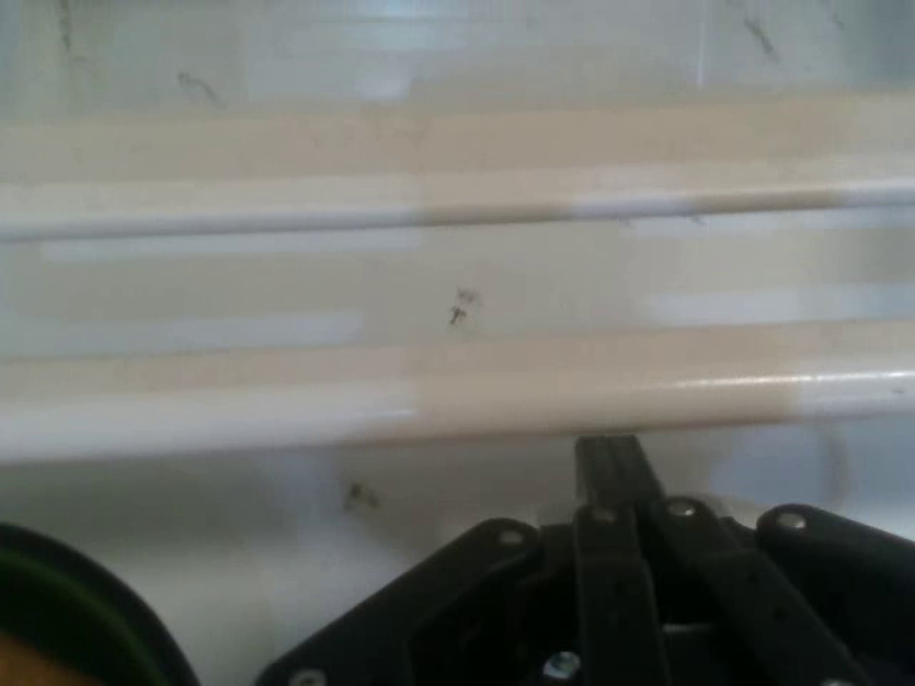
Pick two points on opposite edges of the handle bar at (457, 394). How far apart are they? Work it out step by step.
Physical size ≈ 1.8 cm
Endpoints: (455, 347), (459, 436)
Size in the image = √((459 − 455)² + (436 − 347)²) = 89 px
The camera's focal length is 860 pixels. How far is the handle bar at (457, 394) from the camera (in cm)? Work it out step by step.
Distance = focal length × physical size / size in the image = 860 × 1.8 / 89 = 17.4 cm
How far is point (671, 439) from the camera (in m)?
0.295
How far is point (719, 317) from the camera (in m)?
0.317
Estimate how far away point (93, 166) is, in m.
0.151
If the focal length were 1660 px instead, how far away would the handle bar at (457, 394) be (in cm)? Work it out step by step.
Distance = focal length × physical size / size in the image = 1660 × 1.8 / 89 = 33.6 cm
